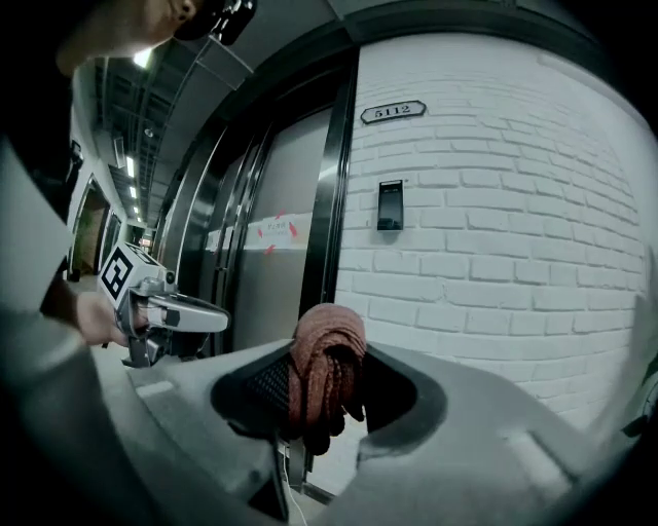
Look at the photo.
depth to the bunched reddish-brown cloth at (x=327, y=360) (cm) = 8
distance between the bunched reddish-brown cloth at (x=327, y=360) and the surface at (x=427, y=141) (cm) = 64
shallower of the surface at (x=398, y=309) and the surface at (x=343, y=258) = surface at (x=398, y=309)
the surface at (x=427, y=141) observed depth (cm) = 39
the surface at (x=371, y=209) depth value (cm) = 45
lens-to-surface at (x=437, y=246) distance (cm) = 35
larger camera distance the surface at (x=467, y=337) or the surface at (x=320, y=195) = surface at (x=320, y=195)
